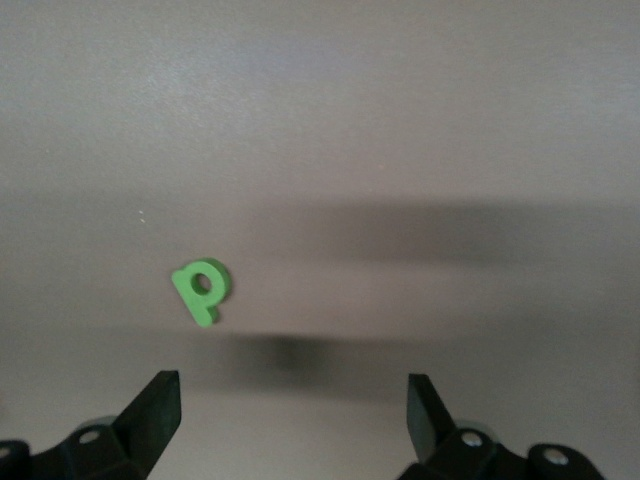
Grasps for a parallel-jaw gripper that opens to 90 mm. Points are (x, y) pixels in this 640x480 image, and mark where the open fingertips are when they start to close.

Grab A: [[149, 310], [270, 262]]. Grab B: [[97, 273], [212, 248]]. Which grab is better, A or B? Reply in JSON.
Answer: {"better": "A", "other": "slips"}

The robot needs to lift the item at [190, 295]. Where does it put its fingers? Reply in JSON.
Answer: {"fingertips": [[171, 306], [249, 269]]}

